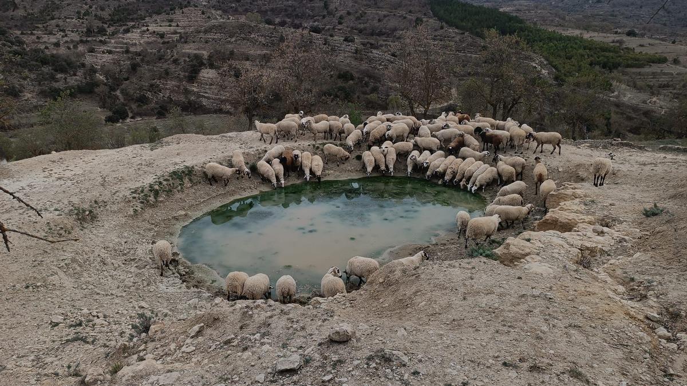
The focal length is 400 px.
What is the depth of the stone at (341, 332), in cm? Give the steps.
Endpoints: (328, 333), (355, 333)
True span ≈ 41.6 cm
Span in the image = 355 - 328 = 27 px
Depth = focal length × true span / span in the image = 400 × 41.6 / 27 = 616.3 cm
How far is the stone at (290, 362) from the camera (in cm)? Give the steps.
Endpoints: (275, 365), (302, 361)
True span ≈ 39.7 cm
Span in the image = √((302 - 275)² + (365 - 361)²) = 27 px
Depth = focal length × true span / span in the image = 400 × 39.7 / 27 = 588.1 cm
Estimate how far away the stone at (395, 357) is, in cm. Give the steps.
Endpoints: (384, 353), (408, 360)
True span ≈ 36.5 cm
Span in the image = √((408 - 384)² + (360 - 353)²) = 25 px
Depth = focal length × true span / span in the image = 400 × 36.5 / 25 = 584.0 cm
